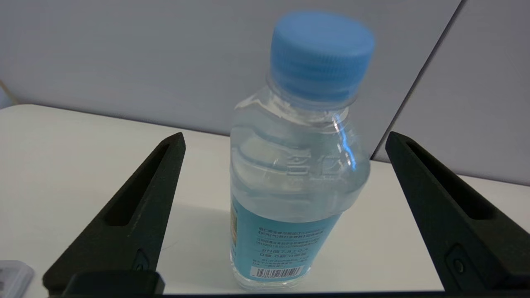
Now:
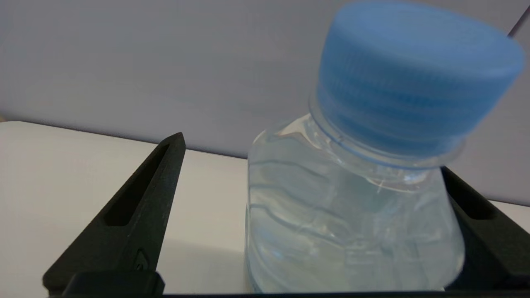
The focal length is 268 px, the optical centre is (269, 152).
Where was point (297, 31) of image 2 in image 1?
[275, 24]
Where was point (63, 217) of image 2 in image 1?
[76, 184]
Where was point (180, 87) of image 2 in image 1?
[177, 72]
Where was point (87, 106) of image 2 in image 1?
[93, 90]
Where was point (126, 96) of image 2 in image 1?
[128, 80]
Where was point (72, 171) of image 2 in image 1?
[81, 146]
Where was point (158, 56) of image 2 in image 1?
[157, 44]
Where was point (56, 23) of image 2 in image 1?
[68, 15]
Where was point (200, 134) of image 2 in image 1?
[194, 115]
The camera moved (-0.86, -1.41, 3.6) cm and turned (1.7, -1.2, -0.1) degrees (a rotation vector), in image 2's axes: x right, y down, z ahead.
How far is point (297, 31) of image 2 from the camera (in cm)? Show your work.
Match in image 1: (275, 24)
Lens distortion: small
With the camera's turn undone = (275, 24) rotated by (-1.7, 1.2, 0.1) degrees = (281, 34)
Disparity in x = 281 - 297 = -16 px
Pixels from centre = 281 - 269 = 12 px
Depth = (focal length * move right - pixels from centre * move ahead) / disparity = (268 * (-0.86) - 12 * 3.6) / (-16) = (-230.48 - 43.2) / (-16) = -273.68 / (-16) = 17.1 cm
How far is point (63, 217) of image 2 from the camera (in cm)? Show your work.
Match in image 1: (76, 184)
Lens distortion: small
With the camera's turn undone = (76, 184) rotated by (-1.7, 1.2, 0.1) degrees = (84, 191)
Disparity in y = 191 - 217 = -26 px
Pixels from centre = 191 - 152 = 39 px
Depth = (focal length * move down - pixels from centre * move ahead) / disparity = (268 * (-1.41) - 39 * 3.6) / (-26) = (-377.88 - 140.4) / (-26) = -518.28 / (-26) = 19.9 cm
